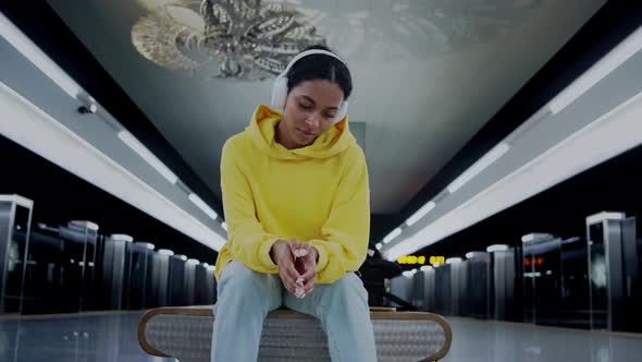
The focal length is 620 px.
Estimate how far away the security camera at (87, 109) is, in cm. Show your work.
Endpoints: (77, 110), (97, 108)
True size ≈ 28.8 cm
Size in the image = sqrt((97 - 77)^2 + (110 - 108)^2) = 20 px
Depth = focal length * true size / size in the image = 620 * 28.8 / 20 = 892.8 cm
